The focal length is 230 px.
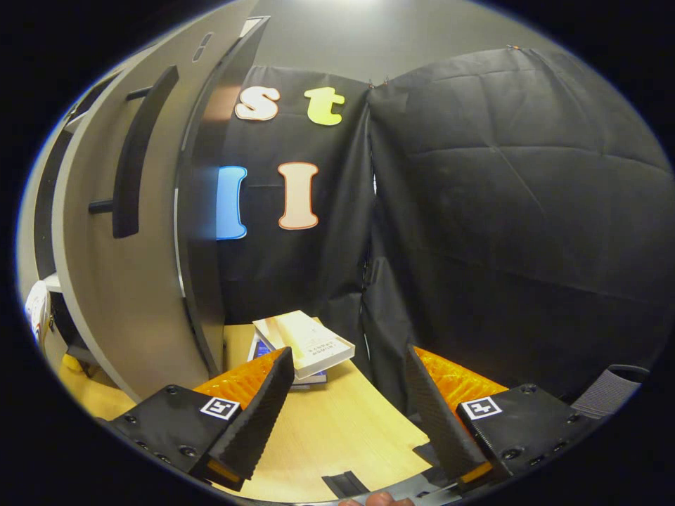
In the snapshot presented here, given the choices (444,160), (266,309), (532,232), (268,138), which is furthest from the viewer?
(266,309)

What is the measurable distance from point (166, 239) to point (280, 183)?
24.19 inches

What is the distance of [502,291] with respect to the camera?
453 millimetres

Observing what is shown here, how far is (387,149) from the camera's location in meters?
0.783

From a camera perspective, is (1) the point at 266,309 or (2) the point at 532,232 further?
(1) the point at 266,309

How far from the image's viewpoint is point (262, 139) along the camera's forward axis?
27.99 inches

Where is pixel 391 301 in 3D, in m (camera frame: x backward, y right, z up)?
(-0.886, 0.224, -0.229)

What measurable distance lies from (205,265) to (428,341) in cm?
74.3

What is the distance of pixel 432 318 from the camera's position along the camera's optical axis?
67.4cm

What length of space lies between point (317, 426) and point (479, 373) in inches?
19.95

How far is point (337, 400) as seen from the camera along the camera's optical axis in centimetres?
42.7

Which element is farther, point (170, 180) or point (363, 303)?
point (363, 303)

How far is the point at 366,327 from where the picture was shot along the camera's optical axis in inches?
37.55

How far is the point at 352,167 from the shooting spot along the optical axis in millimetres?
902

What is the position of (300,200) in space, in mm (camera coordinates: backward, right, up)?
(-841, -144, 230)

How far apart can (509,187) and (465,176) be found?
0.446 feet

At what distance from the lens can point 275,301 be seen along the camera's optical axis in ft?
2.849
